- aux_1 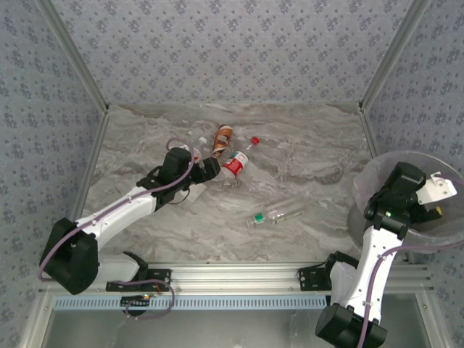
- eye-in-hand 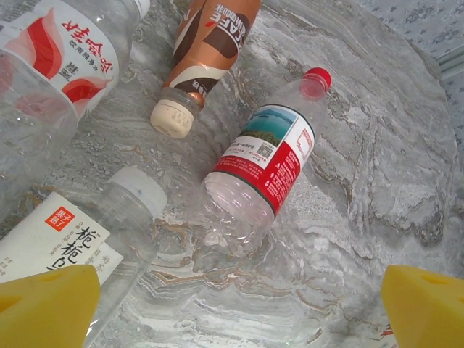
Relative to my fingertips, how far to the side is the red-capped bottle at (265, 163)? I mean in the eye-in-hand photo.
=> right 2.0 cm
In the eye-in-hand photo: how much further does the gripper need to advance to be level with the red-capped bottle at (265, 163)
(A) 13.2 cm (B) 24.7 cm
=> A
